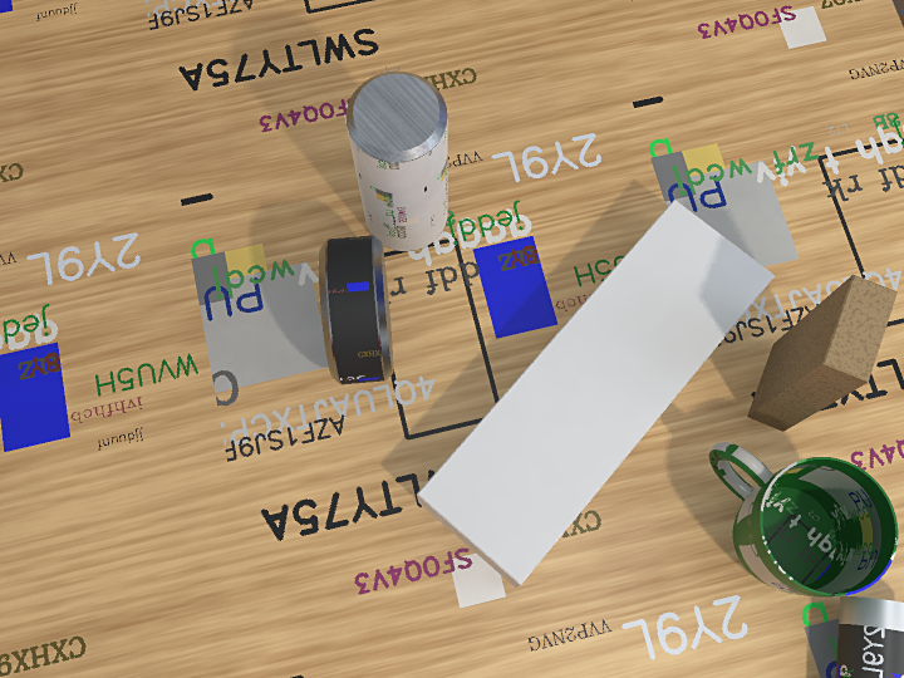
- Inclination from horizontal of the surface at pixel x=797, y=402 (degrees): 90
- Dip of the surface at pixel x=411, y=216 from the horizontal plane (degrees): 90
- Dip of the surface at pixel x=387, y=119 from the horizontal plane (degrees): 0
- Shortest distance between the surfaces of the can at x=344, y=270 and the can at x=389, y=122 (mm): 12
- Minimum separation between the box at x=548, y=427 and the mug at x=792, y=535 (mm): 33
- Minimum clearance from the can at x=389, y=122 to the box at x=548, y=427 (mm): 102
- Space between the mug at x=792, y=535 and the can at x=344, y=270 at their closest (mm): 186
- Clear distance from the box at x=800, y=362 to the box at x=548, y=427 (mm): 27
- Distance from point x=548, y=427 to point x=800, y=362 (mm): 141
